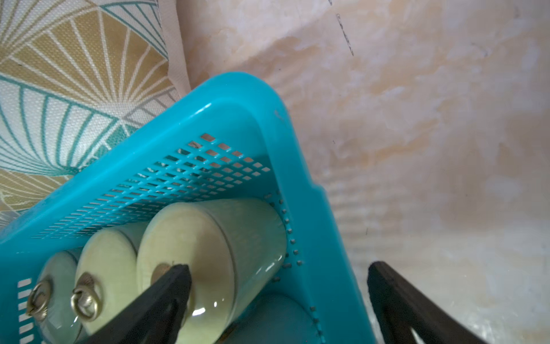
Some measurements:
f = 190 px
Please say if the basket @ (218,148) is on the left or right of the tool.
left
Guess how far the basket is from the lens. Use millimetres.
127 millimeters
The basket: does the gripper go up or down in its camera picture to point straight at it?
up
